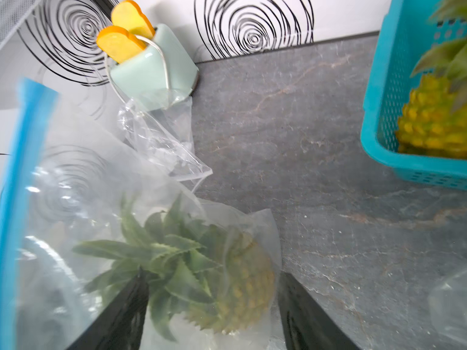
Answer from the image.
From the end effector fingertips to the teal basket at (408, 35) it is 39.0 centimeters.
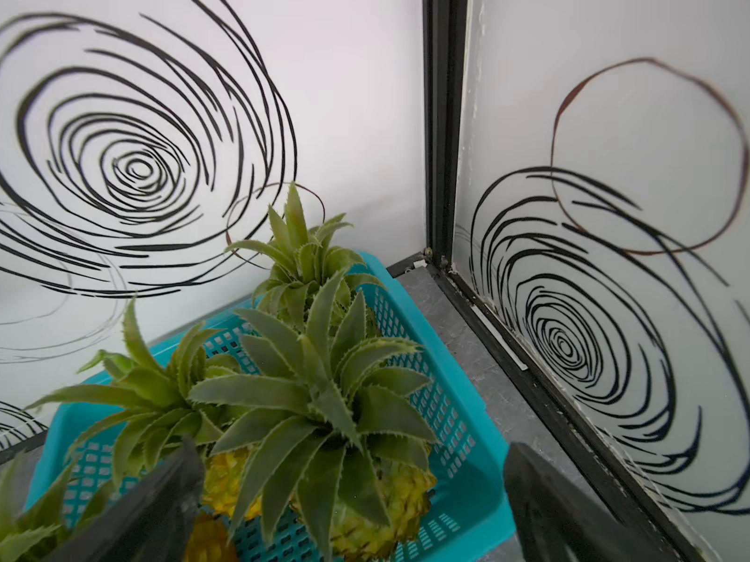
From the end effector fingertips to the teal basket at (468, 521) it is 15.9 centimeters.
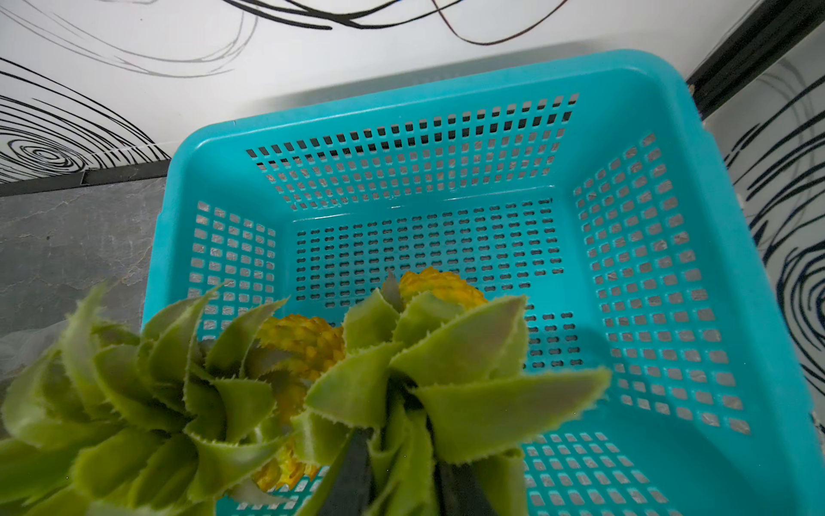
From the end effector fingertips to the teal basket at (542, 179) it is 24.5 centimeters.
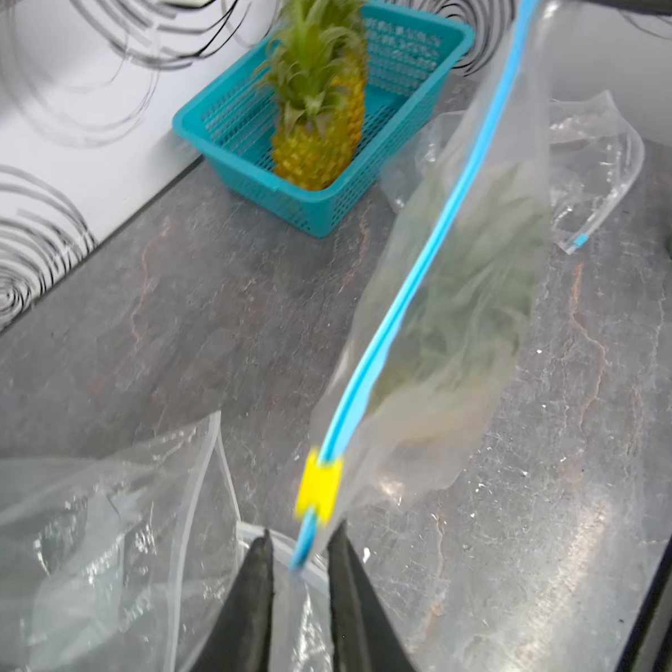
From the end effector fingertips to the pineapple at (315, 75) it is 40.5 centimeters.
